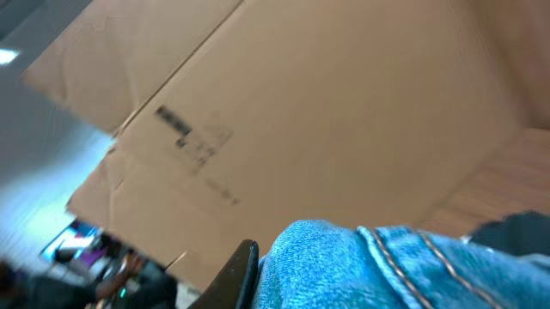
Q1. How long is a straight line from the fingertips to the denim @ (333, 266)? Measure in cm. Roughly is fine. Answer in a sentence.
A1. That's about 3 cm.

